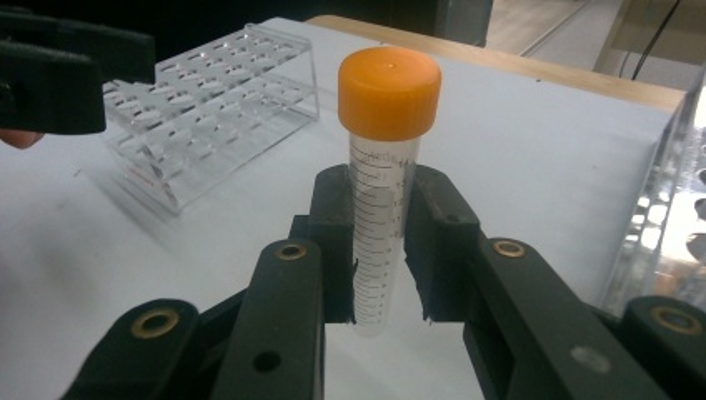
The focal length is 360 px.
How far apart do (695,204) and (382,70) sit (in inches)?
6.15

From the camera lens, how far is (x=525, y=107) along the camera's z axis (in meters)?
0.340

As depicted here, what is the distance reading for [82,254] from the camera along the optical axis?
23.3cm

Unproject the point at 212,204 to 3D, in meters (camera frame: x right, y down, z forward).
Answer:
(-0.102, 0.003, 0.262)

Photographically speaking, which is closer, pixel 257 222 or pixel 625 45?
pixel 257 222

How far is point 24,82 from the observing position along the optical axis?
10.5cm

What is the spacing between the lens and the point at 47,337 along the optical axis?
0.193 metres

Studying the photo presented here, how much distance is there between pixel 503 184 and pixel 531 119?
99 mm

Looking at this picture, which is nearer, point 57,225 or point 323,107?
point 57,225

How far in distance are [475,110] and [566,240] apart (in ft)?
0.524

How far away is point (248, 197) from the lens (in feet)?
0.870

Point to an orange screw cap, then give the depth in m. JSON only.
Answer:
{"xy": [392, 92], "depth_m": 0.060}

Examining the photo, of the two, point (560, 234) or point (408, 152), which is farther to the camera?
point (560, 234)

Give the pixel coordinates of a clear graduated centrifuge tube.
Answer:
[378, 225]

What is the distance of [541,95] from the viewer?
354mm

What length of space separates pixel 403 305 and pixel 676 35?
1.449m

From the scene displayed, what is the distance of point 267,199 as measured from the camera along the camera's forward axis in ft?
0.864

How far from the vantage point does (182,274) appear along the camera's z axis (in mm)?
219

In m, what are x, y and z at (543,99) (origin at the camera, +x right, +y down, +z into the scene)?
(0.185, -0.097, 0.348)
